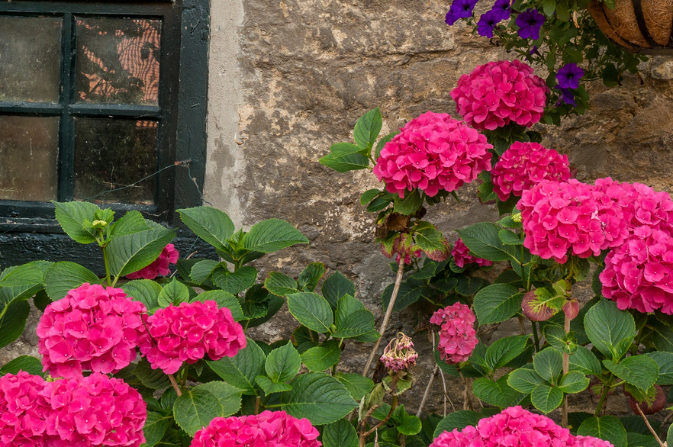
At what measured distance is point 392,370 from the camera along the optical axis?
4.96 ft

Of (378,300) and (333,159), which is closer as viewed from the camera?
(333,159)

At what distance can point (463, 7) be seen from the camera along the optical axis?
75.1 inches

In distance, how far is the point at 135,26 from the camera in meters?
2.40

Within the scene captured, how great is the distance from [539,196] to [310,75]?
94 centimetres

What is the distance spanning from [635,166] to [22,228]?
69.7 inches

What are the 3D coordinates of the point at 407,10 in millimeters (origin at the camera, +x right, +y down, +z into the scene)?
(201, -600, 2205)

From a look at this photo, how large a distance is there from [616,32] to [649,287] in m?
0.61

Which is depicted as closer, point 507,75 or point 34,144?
point 507,75

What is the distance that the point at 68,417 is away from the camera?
3.74ft

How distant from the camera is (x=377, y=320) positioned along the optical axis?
225cm

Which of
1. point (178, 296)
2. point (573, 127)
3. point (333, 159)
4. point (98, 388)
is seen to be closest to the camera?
point (98, 388)

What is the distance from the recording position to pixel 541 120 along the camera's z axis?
1.98m

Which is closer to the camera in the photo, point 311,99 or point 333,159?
point 333,159

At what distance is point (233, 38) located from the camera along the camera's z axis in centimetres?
225

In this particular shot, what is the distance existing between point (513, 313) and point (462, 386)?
0.64m

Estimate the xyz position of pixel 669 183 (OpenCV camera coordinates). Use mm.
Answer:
(914, -111, 2176)

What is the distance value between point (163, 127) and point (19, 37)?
21.5 inches

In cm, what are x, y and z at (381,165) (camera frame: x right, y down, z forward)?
(10, -13, 174)

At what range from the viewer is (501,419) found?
1.35 meters

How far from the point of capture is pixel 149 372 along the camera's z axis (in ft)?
4.62

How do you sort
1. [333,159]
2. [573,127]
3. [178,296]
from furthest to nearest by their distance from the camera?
[573,127] → [333,159] → [178,296]

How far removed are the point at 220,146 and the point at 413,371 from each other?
2.76 ft
